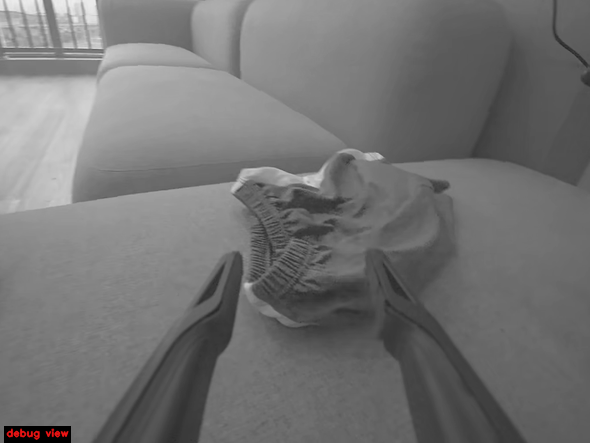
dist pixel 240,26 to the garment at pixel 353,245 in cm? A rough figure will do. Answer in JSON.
{"value_cm": 160}
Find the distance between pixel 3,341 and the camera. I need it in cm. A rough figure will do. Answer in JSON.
{"value_cm": 19}
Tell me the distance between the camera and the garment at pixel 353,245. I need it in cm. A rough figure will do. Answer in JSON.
{"value_cm": 23}
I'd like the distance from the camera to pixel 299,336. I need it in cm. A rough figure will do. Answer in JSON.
{"value_cm": 21}
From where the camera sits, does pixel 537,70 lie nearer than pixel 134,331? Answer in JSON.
{"value": false}
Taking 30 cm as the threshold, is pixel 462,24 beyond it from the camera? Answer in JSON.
{"value": true}
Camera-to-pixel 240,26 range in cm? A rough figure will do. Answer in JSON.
{"value_cm": 149}
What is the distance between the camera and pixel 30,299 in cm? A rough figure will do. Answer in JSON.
{"value_cm": 22}
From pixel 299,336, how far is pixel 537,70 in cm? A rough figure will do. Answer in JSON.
{"value_cm": 79}
